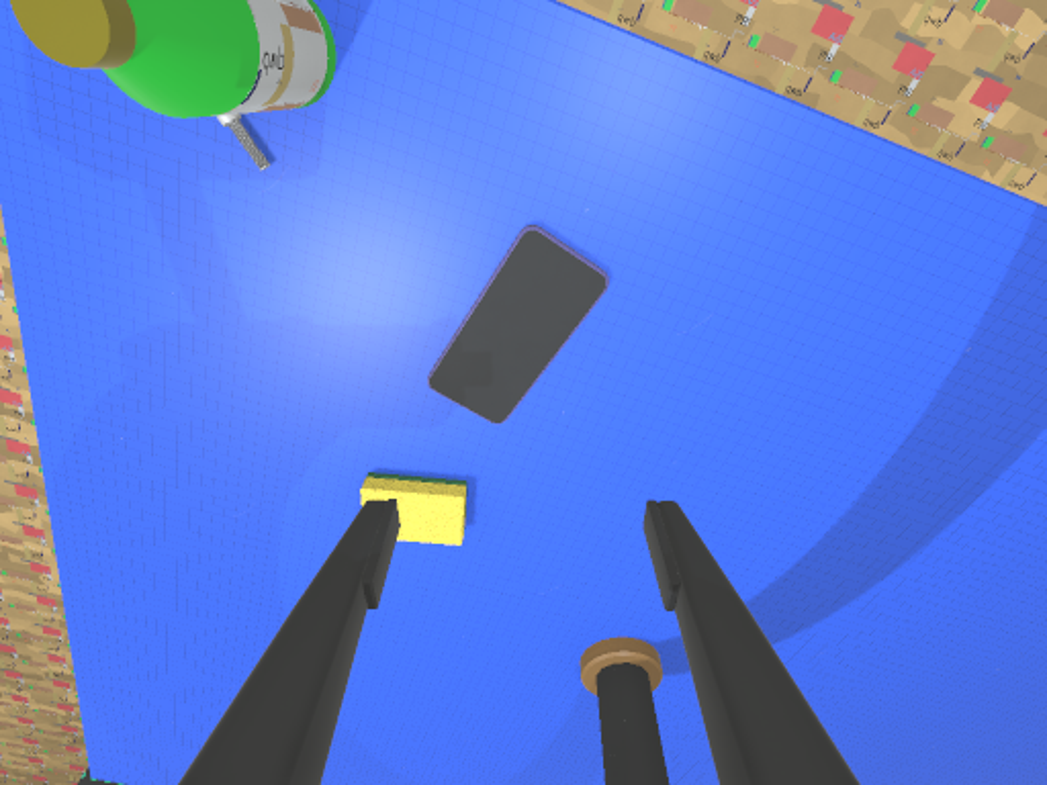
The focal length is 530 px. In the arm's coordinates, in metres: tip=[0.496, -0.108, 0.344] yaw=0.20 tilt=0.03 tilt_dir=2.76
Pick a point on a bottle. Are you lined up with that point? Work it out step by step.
Bottle: pixel (193, 50)
Where the gripper would land: (533, 235)
Offset right in the image ~ -0.130 m
Offset up in the image ~ 0.099 m
Image right, in the arm's axes = (cos(yaw), sin(yaw)) = (cos(0.20), sin(0.20)) = (0.980, 0.199)
Image up, in the arm's axes = (-sin(yaw), cos(yaw)) = (-0.199, 0.980)
Move = offset right * image right + offset up * image up = -0.130 * (0.980, 0.199) + 0.099 * (-0.199, 0.980) = (-0.147, 0.071) m
Goal = tip + move = (0.496, -0.108) + (-0.147, 0.071) = (0.349, -0.037) m
Length of the move = sqrt((-0.147)**2 + 0.071**2) = 0.163 m
Lined up (within 0.02 m)? 0.163 >= 0.02, so no
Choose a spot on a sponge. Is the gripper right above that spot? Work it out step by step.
Sponge: pixel (422, 505)
Where the gripper would land: (533, 235)
Offset right in the image ~ -0.093 m
Offset up in the image ~ -0.227 m
Image right, in the arm's axes = (cos(yaw), sin(yaw)) = (cos(0.20), sin(0.20)) = (0.980, 0.199)
Image up, in the arm's axes = (-sin(yaw), cos(yaw)) = (-0.199, 0.980)
Move = offset right * image right + offset up * image up = -0.093 * (0.980, 0.199) + (-0.227) * (-0.199, 0.980) = (-0.046, -0.241) m
Goal = tip + move = (0.496, -0.108) + (-0.046, -0.241) = (0.450, -0.349) m
Length of the move = sqrt((-0.046)**2 + (-0.241)**2) = 0.245 m
Lined up (within 0.02 m)? 0.245 >= 0.02, so no
